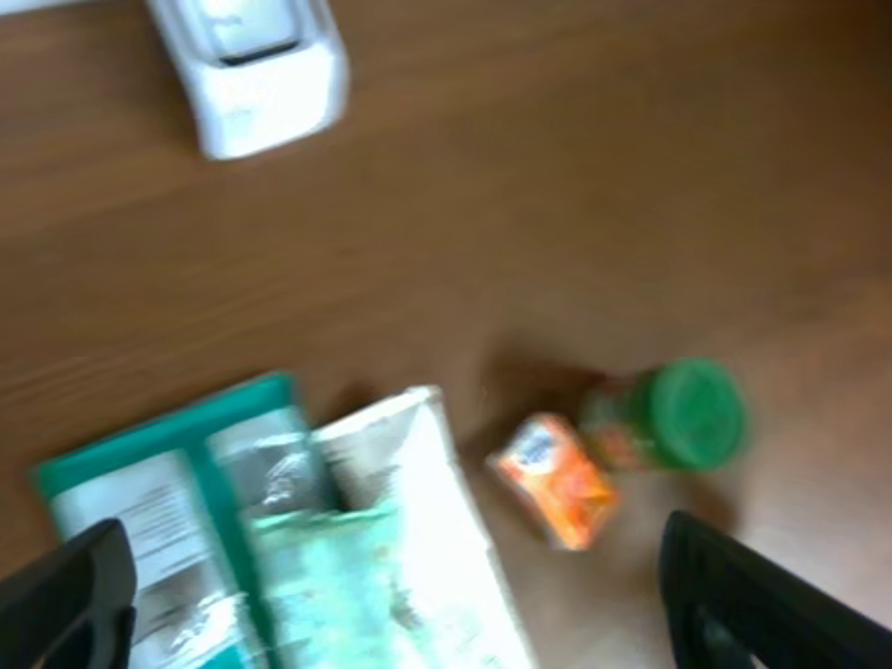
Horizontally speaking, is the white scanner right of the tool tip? No
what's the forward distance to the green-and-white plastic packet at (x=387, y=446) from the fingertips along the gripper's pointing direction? ~22cm
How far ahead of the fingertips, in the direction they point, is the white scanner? ~33cm
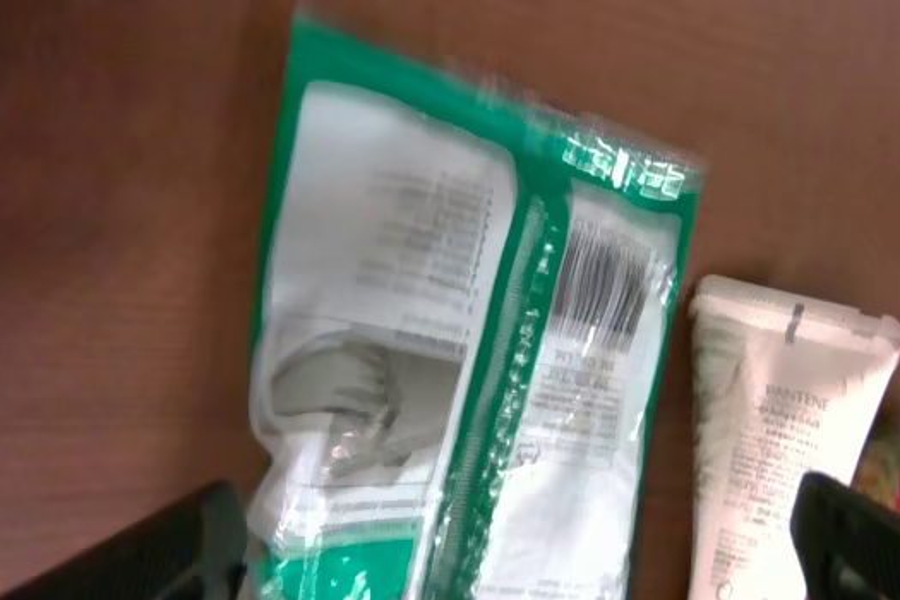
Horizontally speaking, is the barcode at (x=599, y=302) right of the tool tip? Yes
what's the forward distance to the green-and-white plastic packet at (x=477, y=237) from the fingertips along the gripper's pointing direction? ~8cm
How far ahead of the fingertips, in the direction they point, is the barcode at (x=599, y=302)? ~9cm
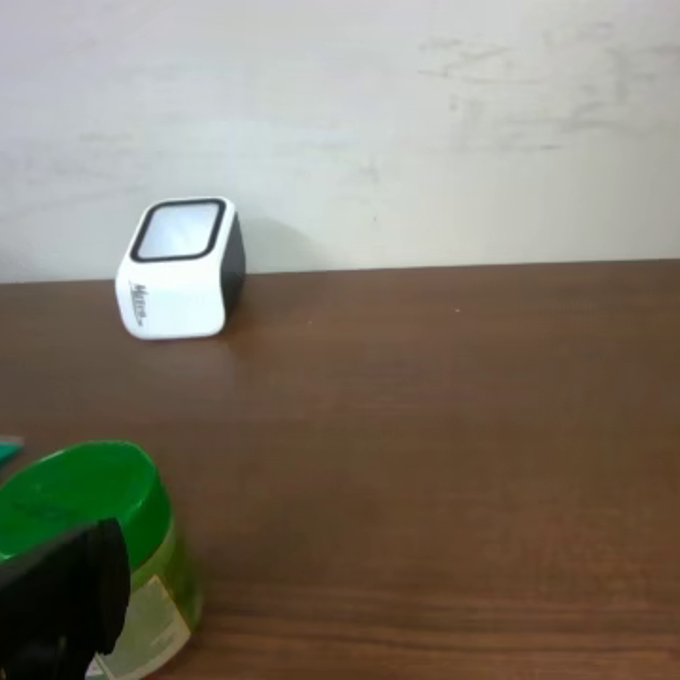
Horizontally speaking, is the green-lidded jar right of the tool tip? No
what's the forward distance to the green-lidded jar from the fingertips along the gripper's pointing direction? ~13cm
